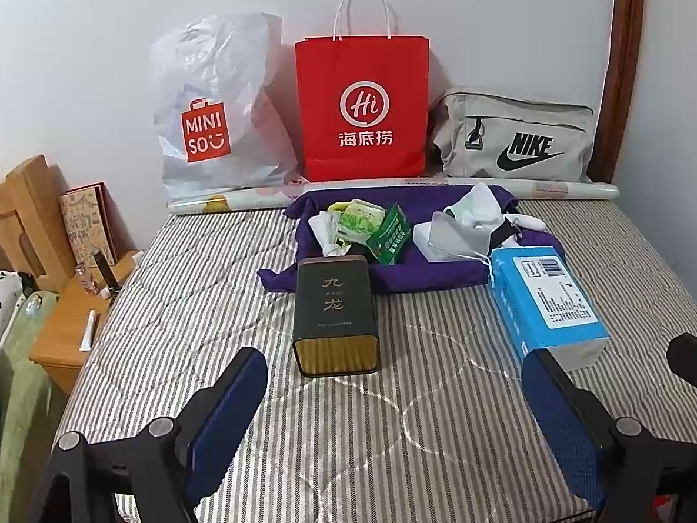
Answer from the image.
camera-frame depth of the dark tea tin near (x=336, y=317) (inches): 13.1
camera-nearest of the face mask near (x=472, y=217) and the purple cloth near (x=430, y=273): purple cloth
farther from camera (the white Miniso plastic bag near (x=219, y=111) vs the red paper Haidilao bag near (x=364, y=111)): red paper Haidilao bag
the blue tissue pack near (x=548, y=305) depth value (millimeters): 354
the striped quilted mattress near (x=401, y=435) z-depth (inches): 11.9
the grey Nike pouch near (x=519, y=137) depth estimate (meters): 0.627
